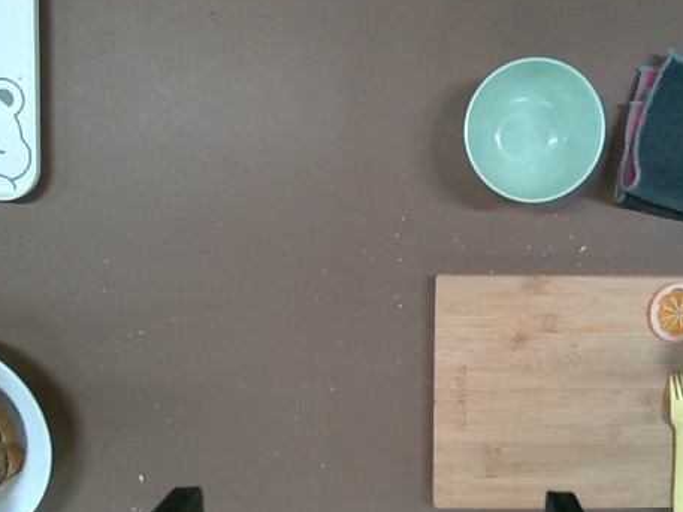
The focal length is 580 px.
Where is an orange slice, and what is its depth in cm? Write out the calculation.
Position in the image: (677, 308)
Opposite edges: (678, 282), (678, 341)
Span in pixels = 341 - 282 = 59 px
Physical span ≈ 5.6 cm
Distance from the camera = focal length · physical span / span in pixels = 580 · 5.6 / 59 = 55.1 cm
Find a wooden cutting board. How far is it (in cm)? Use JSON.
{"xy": [552, 366], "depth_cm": 56.0}
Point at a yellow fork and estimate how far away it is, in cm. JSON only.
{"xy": [680, 388], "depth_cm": 55.7}
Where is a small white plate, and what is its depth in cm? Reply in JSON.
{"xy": [11, 505], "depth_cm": 56.9}
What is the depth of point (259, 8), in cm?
52.4
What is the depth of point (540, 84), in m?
0.505
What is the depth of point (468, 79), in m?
0.534
